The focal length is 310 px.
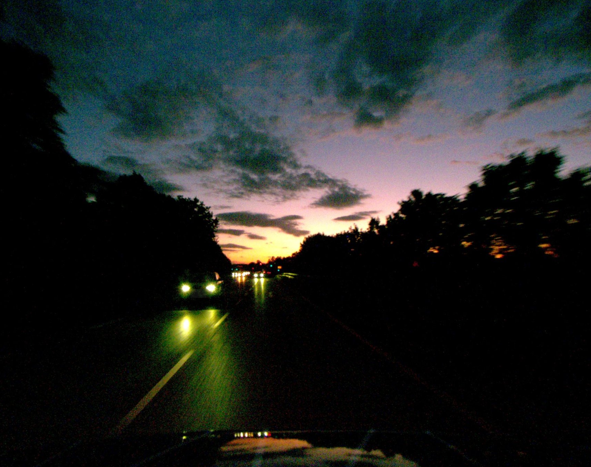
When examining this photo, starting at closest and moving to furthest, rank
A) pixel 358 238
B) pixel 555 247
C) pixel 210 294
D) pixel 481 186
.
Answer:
pixel 210 294 < pixel 555 247 < pixel 481 186 < pixel 358 238

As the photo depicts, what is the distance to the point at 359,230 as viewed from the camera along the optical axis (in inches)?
2621

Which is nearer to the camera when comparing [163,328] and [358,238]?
[163,328]

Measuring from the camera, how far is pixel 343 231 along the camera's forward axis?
71775 mm

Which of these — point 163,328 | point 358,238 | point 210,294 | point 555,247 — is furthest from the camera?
point 358,238

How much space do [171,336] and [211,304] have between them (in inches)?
322

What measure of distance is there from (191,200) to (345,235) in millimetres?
33108

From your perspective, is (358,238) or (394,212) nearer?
(394,212)

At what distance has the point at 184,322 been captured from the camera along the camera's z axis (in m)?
10.0

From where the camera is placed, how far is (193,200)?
213ft

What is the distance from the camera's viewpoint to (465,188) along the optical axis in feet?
89.3

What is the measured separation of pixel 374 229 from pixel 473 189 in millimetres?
28190

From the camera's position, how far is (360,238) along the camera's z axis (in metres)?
65.0

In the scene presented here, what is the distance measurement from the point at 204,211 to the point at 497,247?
49919 mm

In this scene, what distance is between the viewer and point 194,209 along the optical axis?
6188cm

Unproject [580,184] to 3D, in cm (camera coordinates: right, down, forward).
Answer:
(1790, -295, 2236)

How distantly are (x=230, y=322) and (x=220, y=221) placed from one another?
56501mm

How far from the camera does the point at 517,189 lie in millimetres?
25355

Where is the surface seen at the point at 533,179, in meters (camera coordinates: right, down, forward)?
(15.91, -3.49, 23.55)

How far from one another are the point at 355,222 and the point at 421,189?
29014 mm

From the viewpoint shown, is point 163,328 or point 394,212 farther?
point 394,212

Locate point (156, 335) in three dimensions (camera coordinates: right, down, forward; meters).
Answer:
(-3.84, 2.76, 8.05)

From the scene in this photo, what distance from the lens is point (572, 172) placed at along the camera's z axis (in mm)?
21986
